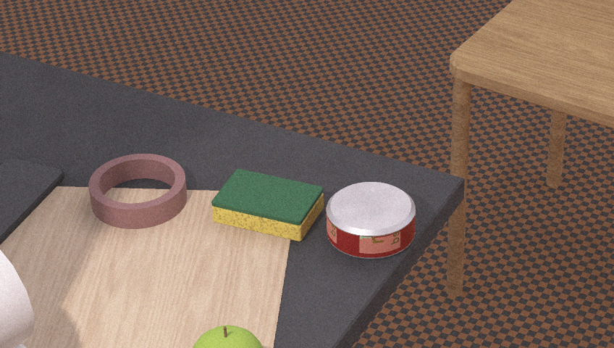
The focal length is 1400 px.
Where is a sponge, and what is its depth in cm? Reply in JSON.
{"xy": [268, 204], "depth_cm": 134.9}
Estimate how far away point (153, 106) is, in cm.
155.4
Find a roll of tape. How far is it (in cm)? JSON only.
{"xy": [141, 210], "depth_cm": 135.5}
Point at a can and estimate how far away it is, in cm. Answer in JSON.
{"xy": [371, 220], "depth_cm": 131.0}
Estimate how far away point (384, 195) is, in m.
1.343
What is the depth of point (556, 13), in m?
2.257
